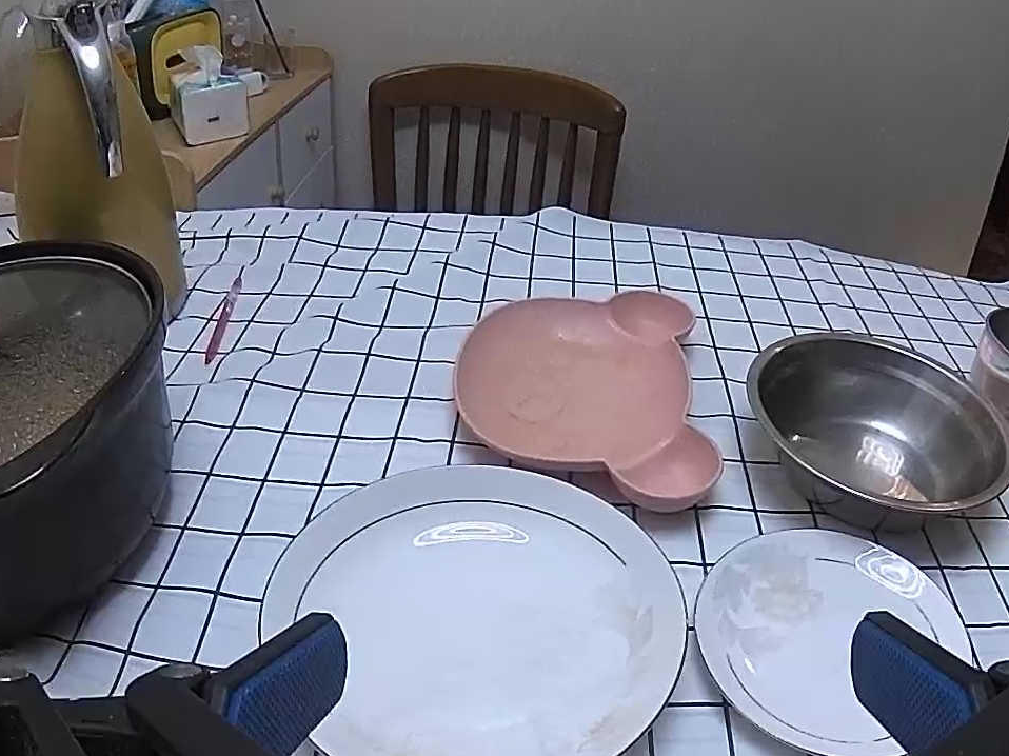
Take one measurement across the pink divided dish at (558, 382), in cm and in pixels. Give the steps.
Real size: about 14.9 cm
Edge pixels: (461, 416), (689, 398)
Apparent size = sqrt((689 - 461)^2 + (416 - 398)^2) = 229 px
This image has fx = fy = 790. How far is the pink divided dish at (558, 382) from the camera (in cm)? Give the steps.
Depth = focal length * real size / apparent size = 790 * 14.9 / 229 = 51.4 cm
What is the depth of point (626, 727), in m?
0.322
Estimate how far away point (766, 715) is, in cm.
34.8
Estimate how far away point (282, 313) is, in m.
0.597
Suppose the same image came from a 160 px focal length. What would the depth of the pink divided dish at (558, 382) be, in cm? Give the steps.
Depth = focal length * real size / apparent size = 160 * 14.9 / 229 = 10.4 cm
